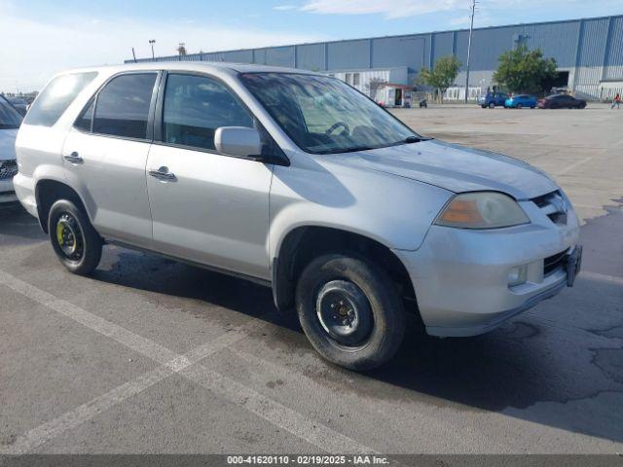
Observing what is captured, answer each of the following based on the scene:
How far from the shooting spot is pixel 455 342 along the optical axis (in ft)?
12.3

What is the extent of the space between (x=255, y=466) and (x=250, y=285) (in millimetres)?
2463

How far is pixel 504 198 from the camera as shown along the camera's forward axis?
9.82ft

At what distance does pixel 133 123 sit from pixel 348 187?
2.07 m

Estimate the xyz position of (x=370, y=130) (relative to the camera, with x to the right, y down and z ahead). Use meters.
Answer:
(0.45, -0.78, 4.02)

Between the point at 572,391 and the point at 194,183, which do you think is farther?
the point at 194,183

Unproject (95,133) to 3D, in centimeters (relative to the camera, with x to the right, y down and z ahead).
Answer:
(-181, -84, 445)

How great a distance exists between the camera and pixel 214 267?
3.91m

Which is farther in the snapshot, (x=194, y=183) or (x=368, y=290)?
(x=194, y=183)

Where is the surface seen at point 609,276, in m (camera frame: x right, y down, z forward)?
(2.81, 0.41, 4.99)

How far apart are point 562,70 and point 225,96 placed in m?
74.6

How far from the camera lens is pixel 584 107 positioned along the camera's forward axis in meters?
48.7

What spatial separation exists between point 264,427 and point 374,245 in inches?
47.8

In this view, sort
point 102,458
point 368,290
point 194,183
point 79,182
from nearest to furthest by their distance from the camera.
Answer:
point 102,458
point 368,290
point 194,183
point 79,182

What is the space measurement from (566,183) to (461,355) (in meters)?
7.42

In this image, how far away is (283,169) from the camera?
3.30m

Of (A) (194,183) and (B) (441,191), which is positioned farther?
(A) (194,183)

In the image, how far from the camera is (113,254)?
19.1 feet

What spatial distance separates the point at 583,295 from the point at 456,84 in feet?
254

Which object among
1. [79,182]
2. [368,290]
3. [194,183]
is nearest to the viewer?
[368,290]

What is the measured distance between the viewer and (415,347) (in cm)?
367

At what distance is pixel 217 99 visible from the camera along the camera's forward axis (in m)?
3.74

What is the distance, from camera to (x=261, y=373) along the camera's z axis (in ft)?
10.9
